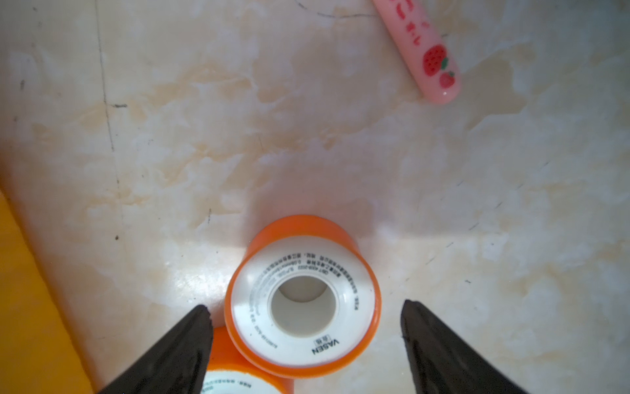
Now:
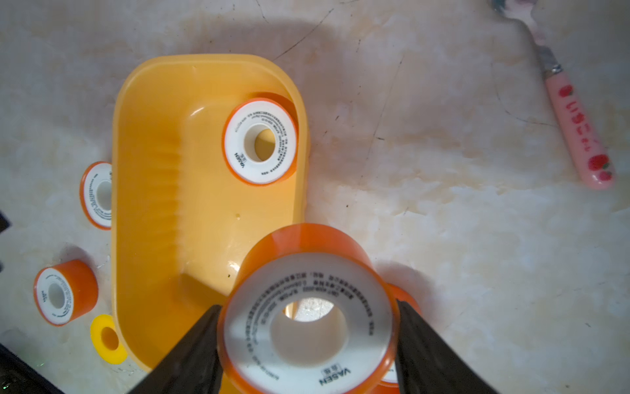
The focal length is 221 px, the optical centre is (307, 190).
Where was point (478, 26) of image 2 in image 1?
out of view
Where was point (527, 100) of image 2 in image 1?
out of view
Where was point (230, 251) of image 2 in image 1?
out of view
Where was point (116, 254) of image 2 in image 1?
out of view
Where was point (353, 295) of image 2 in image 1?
moved
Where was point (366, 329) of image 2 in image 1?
moved
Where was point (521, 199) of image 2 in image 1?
[358, 147]
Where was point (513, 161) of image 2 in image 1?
[333, 89]
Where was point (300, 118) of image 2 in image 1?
out of view
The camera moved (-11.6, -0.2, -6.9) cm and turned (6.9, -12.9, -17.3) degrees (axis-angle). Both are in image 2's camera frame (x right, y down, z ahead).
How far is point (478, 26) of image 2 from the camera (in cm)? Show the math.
In image 1: out of view, so can't triangulate
Depth ≈ 17.4 cm
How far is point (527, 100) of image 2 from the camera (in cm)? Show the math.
In image 1: out of view, so can't triangulate
Depth ≈ 16.9 cm
